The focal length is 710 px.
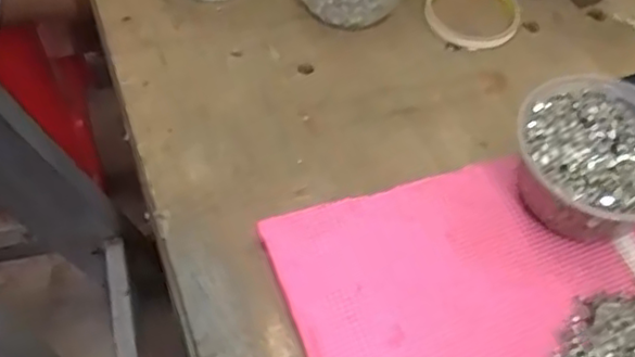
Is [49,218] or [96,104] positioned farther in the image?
[96,104]

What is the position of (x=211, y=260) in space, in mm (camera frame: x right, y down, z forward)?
(-67, 52, 455)

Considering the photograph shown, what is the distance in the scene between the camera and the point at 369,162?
511 millimetres

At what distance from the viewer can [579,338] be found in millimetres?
420

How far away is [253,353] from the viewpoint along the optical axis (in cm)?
42.1

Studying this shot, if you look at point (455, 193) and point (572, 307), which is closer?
point (572, 307)

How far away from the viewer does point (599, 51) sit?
60.3 centimetres

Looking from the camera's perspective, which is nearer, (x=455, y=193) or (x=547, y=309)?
(x=547, y=309)

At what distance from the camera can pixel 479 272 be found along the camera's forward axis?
1.482 ft

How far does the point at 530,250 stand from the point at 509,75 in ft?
0.560

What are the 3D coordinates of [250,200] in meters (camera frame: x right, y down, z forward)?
(-0.045, 0.015, 0.486)

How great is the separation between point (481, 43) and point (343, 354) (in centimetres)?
30.6

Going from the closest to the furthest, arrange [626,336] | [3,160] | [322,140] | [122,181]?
[626,336]
[322,140]
[3,160]
[122,181]

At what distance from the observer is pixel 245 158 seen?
504mm

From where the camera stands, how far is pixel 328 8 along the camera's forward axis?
597mm

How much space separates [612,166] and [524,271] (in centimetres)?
8.8

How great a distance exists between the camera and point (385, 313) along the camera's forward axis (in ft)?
1.410

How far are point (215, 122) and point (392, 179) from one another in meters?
0.134

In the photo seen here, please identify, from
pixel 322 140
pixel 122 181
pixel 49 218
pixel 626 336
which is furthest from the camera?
pixel 122 181

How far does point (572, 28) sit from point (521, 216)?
0.755 feet

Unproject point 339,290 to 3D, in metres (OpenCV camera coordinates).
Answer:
(0.013, 0.068, 0.436)

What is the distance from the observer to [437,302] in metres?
0.437

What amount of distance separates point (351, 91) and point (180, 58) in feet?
0.437
